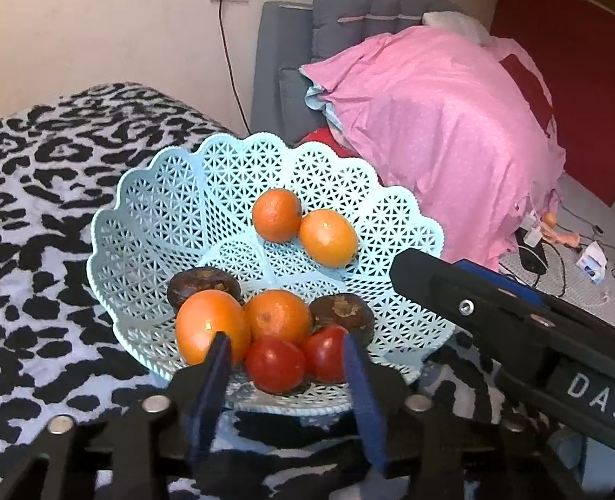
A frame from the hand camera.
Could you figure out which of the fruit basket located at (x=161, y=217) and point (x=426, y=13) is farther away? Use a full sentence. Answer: Of the fruit basket located at (x=161, y=217) and point (x=426, y=13), the one sitting further away is point (x=426, y=13).
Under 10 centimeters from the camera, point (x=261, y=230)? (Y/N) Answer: N
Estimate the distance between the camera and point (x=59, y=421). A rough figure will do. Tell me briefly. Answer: The z-distance from the camera to point (x=59, y=421) is 6 centimeters.
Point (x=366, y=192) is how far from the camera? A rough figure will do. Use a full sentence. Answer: The estimated depth of point (x=366, y=192) from the camera is 26 centimeters.
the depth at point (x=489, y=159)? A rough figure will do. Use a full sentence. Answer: Relative to the camera, point (x=489, y=159) sits at a depth of 80 centimeters.
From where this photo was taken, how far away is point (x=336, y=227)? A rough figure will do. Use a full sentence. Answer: By my estimate, point (x=336, y=227) is 23 centimeters from the camera.
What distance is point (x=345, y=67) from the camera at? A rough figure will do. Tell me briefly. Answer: The picture puts point (x=345, y=67) at a depth of 117 centimeters.
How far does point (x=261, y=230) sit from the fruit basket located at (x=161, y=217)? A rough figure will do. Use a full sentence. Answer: The straight-line distance between the fruit basket located at (x=161, y=217) and point (x=261, y=230) is 7 centimeters.
